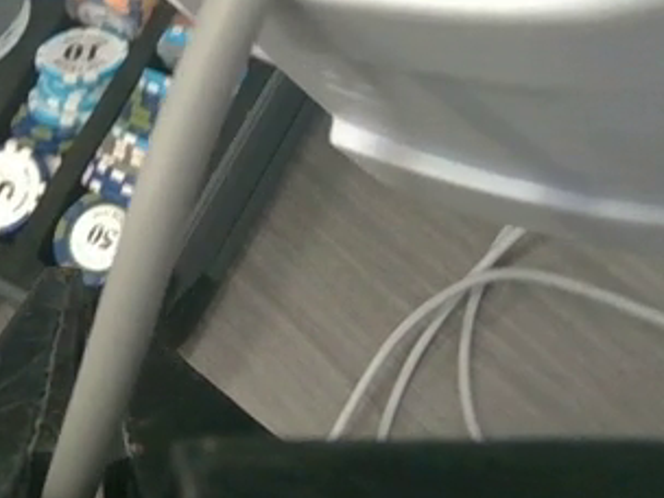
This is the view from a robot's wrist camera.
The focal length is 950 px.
In the real scene, the spot at (429, 357) and the spot at (389, 202) are separated by 6.6 cm, point to point.
The distance between the lens and the spot at (429, 357) is 37.1 cm.
The estimated depth of the spot at (488, 381) from the camera is 36.5 cm.
The picture puts the spot at (455, 326) at a depth of 37.4 cm.
The camera's distance to the spot at (416, 210) comes out to 39.5 cm.
distance from the spot at (90, 278) to the spot at (416, 210) is roughly 13.3 cm
The camera is separated from the spot at (389, 202) by 39.7 cm.
